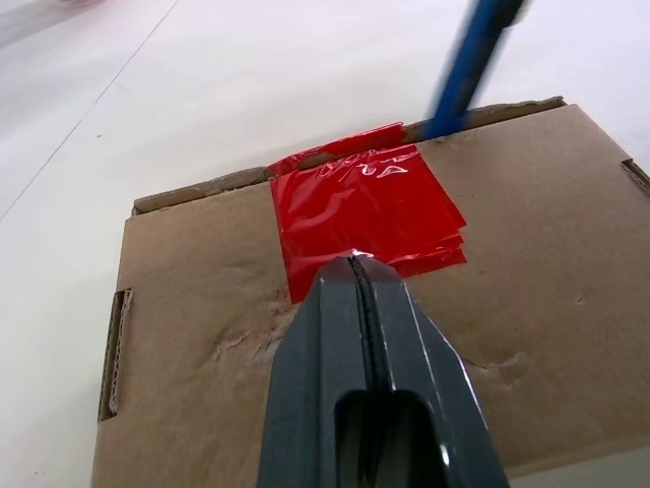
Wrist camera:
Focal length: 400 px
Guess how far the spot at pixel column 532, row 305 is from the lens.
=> Close to 9.4 centimetres.
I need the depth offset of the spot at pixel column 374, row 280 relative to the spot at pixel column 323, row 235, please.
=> I'd say -3.5 centimetres.
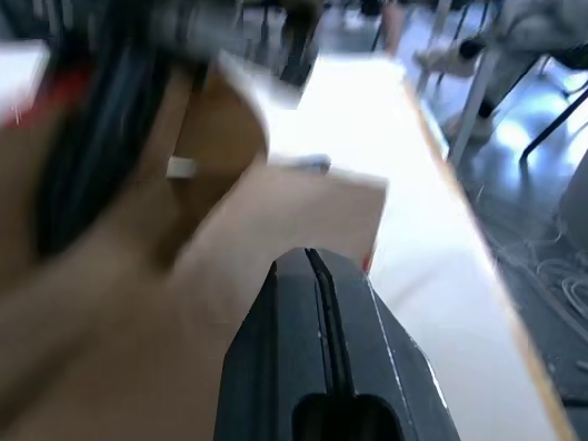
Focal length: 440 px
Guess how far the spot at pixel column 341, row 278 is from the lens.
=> Close to 7.5 centimetres.
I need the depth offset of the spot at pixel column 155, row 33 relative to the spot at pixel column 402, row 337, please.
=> I'd say 6.4 centimetres.
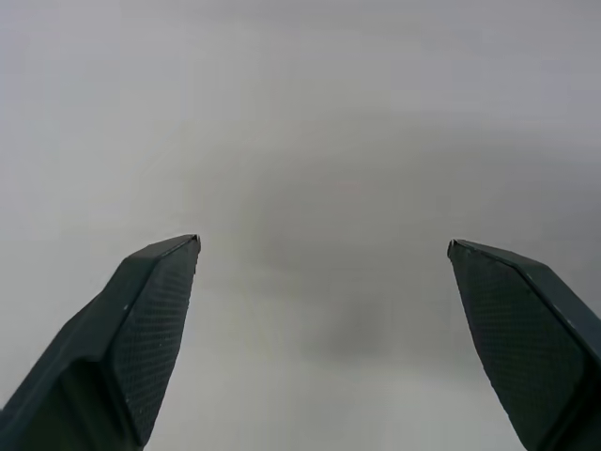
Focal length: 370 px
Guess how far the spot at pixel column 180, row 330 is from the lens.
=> Close to 8.8 centimetres.
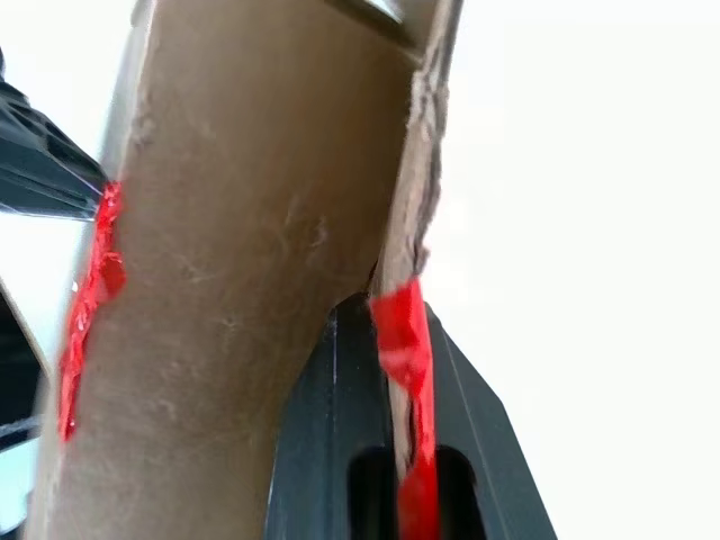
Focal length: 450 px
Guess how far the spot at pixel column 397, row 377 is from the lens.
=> Close to 6.6 centimetres.
